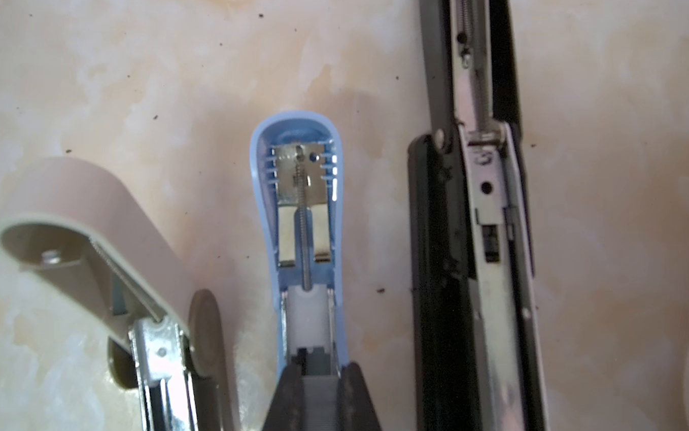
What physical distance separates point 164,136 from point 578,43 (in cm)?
16.7

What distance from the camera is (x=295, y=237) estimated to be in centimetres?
10.7

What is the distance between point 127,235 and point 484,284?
95mm

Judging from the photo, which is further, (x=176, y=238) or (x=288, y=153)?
(x=176, y=238)

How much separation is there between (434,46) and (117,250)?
110 millimetres

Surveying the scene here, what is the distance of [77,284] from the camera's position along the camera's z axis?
78 mm

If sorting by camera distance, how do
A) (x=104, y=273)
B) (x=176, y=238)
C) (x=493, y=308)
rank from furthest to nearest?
(x=176, y=238)
(x=493, y=308)
(x=104, y=273)

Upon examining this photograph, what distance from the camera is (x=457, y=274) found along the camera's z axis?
10.9 cm

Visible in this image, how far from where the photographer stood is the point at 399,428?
13.0 cm

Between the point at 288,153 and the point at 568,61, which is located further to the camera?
the point at 568,61

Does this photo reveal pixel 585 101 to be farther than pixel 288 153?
Yes

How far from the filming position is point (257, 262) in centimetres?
12.8

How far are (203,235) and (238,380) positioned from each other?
51 millimetres

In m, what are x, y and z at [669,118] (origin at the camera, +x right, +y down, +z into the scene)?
(0.125, -0.036, 0.140)

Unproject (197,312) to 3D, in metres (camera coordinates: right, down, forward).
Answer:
(-0.047, 0.028, 0.106)

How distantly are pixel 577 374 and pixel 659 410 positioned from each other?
0.101ft

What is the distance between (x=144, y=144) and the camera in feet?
0.41

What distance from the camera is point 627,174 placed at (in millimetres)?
138

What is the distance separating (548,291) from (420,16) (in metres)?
0.11

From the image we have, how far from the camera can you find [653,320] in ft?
0.45

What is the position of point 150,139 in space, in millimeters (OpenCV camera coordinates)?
(-77, -28, 127)

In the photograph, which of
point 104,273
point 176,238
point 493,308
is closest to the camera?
point 104,273

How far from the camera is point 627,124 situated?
13.9 cm
